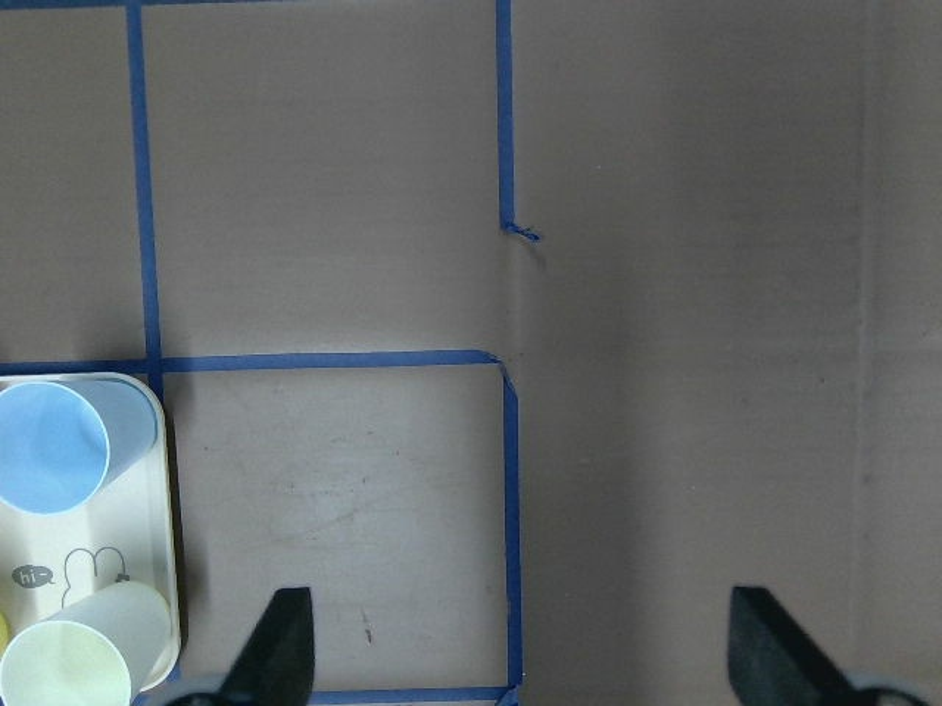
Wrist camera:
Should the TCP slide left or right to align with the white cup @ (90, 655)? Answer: Left
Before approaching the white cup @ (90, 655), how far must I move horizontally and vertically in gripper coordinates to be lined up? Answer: 28.2 centimeters to the left, then 18.5 centimeters down
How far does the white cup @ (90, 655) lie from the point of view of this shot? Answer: ~47.2 centimeters
